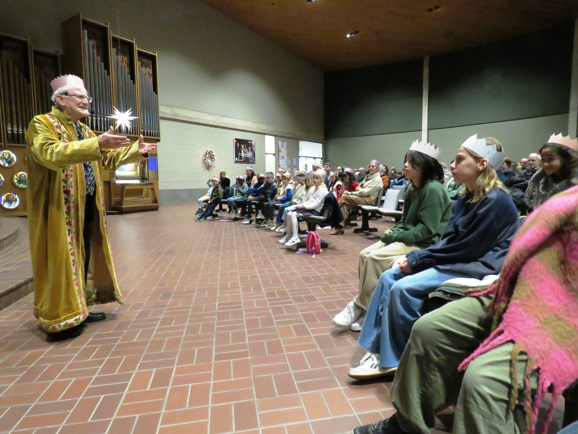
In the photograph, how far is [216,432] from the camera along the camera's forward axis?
1637 millimetres

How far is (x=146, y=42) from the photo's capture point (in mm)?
12492

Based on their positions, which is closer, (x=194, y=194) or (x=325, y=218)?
(x=325, y=218)

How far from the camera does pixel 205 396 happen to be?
6.28 ft

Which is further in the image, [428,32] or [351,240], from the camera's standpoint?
[428,32]

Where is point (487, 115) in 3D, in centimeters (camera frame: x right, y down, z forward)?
(948, -482, 1619)

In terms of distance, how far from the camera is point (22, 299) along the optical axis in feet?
11.4

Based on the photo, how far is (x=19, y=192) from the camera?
849 cm

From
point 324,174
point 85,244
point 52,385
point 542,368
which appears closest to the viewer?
point 542,368

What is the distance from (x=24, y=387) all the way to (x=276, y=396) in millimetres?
1512

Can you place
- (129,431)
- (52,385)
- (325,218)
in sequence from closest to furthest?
(129,431), (52,385), (325,218)

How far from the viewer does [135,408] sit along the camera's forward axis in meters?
1.82

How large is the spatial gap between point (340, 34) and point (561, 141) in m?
15.1

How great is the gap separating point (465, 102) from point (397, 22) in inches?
214

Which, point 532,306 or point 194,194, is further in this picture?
point 194,194

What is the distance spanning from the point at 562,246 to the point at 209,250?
509cm

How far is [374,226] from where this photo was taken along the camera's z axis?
8125 millimetres

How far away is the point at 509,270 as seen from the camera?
121cm

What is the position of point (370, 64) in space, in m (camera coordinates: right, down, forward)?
(4.66, -8.73, 19.42)

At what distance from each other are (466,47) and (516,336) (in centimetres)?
1930

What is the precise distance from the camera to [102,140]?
95.2 inches

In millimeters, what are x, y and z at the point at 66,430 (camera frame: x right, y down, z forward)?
(-1100, 1050, 1673)

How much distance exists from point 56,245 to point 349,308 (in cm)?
230
